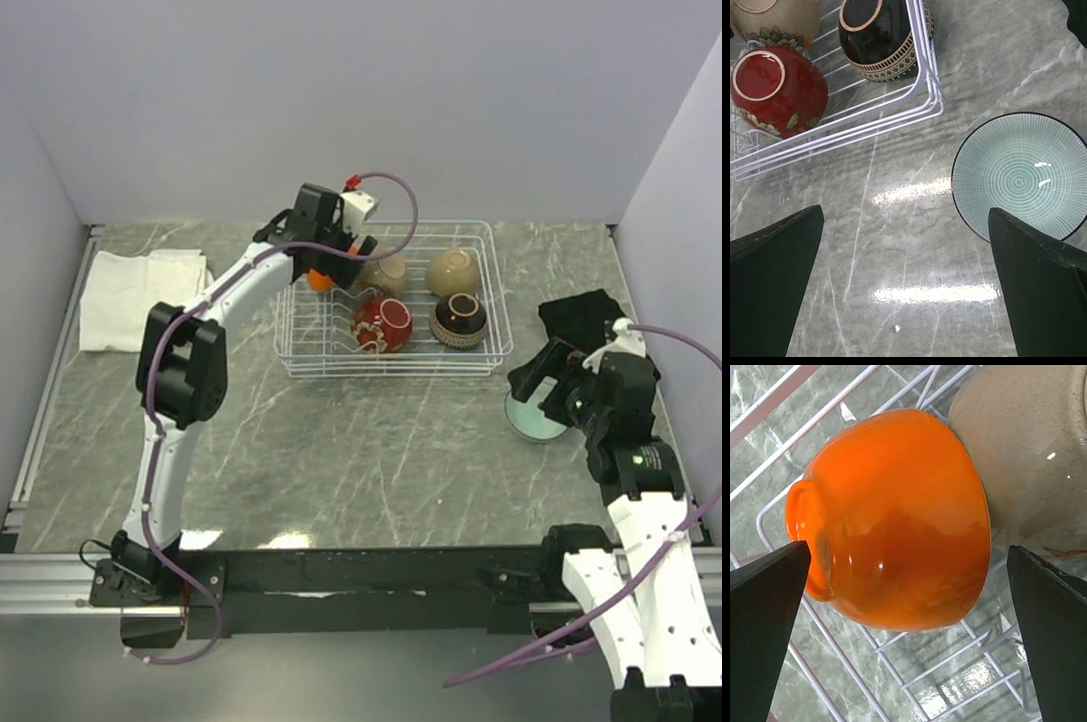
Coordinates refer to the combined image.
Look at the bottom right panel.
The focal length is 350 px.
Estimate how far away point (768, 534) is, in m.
0.277
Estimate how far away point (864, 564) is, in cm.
13.9
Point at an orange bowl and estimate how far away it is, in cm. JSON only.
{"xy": [905, 518], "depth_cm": 13.7}
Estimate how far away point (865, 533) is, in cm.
13.8
